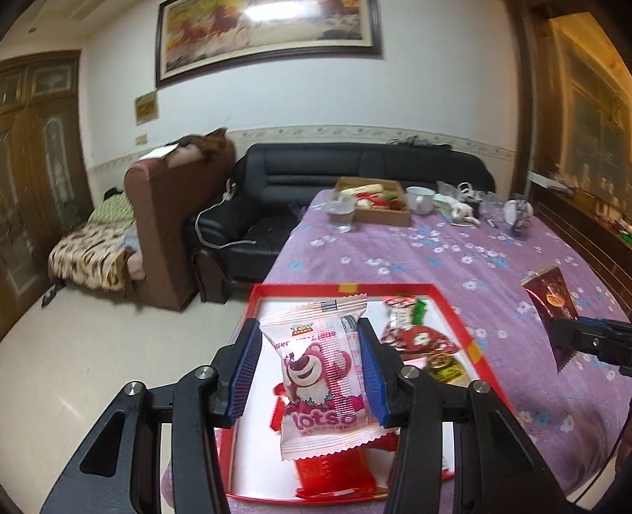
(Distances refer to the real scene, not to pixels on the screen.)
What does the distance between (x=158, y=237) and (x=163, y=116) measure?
1.42 m

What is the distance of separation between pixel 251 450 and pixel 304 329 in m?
0.15

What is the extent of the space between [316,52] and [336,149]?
0.80 m

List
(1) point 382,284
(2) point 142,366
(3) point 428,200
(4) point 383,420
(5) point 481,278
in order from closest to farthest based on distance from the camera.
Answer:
(4) point 383,420 < (1) point 382,284 < (5) point 481,278 < (3) point 428,200 < (2) point 142,366

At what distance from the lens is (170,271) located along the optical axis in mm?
1232

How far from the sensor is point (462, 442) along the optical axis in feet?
0.17

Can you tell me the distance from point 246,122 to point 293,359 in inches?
79.36

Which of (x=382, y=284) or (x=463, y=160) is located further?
(x=463, y=160)

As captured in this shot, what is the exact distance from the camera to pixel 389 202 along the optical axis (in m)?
0.67

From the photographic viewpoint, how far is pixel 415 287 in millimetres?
346

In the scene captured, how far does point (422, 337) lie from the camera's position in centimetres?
23.7

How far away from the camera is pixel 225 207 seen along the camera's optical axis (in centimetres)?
140.3

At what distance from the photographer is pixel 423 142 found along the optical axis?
5.244 feet

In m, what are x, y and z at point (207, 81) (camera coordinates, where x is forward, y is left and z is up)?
(1.526, 0.865, 1.434)

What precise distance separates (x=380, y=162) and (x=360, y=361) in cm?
163.6

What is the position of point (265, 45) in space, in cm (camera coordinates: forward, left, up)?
(136.0, 36.0, 159.7)

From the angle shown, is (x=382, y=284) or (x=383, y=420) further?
(x=382, y=284)

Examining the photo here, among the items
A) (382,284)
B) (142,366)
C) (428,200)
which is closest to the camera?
(382,284)

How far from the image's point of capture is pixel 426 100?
148.1 cm

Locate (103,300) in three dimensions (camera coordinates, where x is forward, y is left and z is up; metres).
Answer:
(1.391, 1.630, -0.329)

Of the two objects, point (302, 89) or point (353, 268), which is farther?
point (302, 89)

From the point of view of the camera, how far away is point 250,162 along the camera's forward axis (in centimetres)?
161.8

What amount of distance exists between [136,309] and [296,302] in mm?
1592
